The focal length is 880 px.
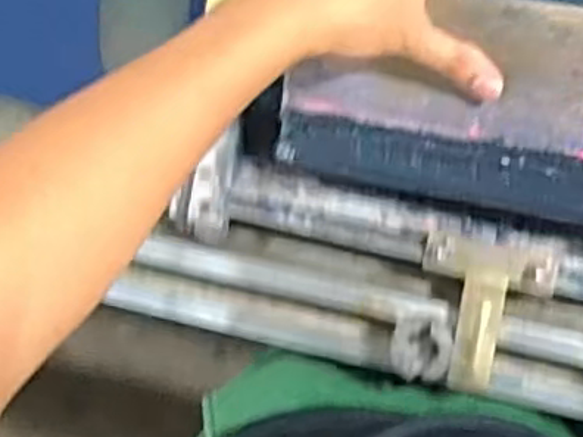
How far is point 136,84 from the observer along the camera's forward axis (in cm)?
40.3

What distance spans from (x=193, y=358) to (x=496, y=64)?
1.135 m

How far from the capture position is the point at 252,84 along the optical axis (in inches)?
17.19

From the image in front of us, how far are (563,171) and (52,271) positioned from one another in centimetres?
30.3

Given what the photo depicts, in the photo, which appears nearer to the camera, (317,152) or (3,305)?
(3,305)

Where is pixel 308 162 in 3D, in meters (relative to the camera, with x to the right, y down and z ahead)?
(0.011, -0.036, 0.574)

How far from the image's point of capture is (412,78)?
51.8 cm

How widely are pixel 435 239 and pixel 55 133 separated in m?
0.279

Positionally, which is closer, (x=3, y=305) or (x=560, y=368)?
(x=3, y=305)

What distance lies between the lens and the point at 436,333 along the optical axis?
0.574 metres

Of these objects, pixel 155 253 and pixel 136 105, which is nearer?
pixel 136 105

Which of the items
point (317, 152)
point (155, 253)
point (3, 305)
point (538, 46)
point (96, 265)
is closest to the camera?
point (3, 305)

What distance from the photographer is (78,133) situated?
0.380m

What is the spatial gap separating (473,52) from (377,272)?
187 mm

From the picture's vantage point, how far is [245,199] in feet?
2.004

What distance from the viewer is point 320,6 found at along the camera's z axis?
449 millimetres

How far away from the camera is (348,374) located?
1.971 feet

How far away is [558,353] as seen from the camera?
0.572 m

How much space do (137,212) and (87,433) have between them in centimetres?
143.4

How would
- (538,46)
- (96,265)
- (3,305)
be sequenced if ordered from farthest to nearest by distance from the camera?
(538,46), (96,265), (3,305)

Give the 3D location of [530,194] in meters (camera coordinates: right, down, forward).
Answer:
(0.143, -0.014, 0.523)

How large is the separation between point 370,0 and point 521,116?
118 mm

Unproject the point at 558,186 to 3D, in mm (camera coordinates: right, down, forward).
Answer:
(158, -19, 515)
